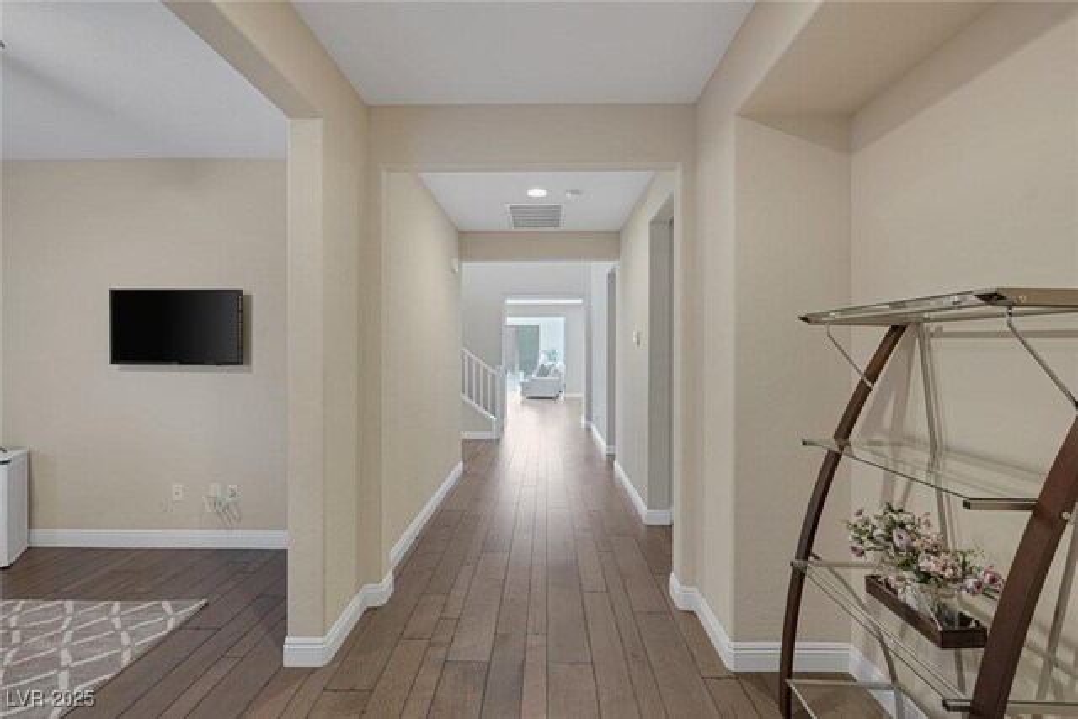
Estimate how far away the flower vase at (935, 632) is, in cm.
137.0
